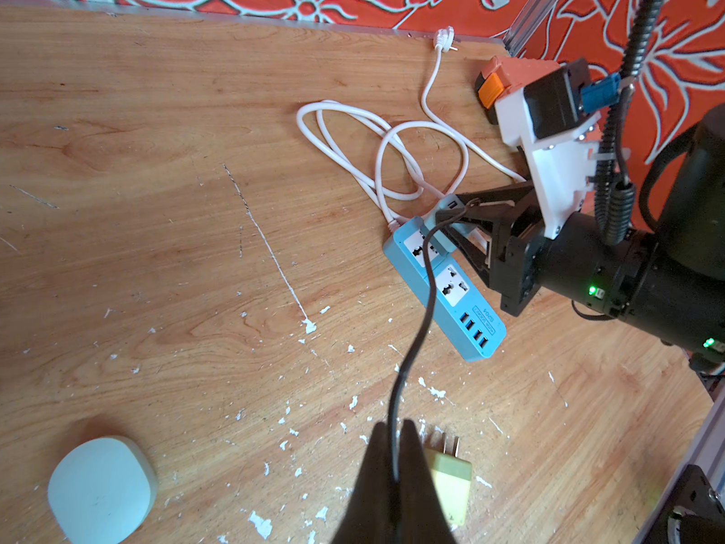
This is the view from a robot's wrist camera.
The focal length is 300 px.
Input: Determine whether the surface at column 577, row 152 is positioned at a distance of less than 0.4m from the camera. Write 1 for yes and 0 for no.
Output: 1
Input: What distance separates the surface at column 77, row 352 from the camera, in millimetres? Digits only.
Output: 242
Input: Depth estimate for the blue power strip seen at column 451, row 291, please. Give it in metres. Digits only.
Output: 0.317
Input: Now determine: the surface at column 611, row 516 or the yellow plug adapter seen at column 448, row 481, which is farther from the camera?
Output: surface at column 611, row 516
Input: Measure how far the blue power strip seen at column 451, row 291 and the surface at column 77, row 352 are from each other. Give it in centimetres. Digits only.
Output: 30.9
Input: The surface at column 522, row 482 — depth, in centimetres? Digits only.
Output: 30.5
